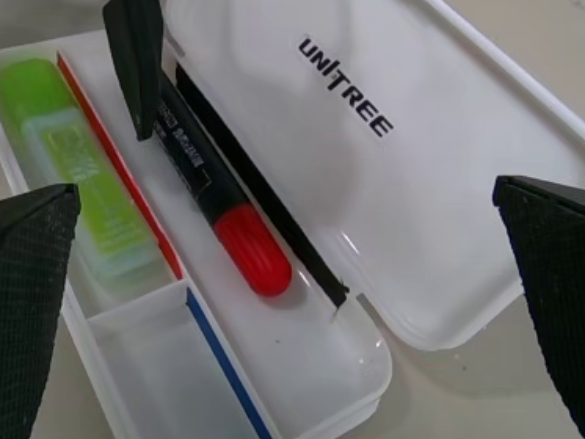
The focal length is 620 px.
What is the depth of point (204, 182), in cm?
24.5
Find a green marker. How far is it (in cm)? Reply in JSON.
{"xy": [69, 151], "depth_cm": 25.1}
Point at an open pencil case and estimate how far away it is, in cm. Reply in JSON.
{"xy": [406, 166], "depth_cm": 21.5}
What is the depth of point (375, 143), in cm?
22.4
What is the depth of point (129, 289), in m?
0.221
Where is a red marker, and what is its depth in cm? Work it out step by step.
Location: (220, 198)
Endpoints: (195, 201), (234, 175)
Span in pixels = √((234 − 195)² + (201 − 175)²) = 47 px
True span ≈ 1.9 cm
Distance = focal length × true span ÷ span in pixels = 620 × 1.9 ÷ 47 = 25.1 cm
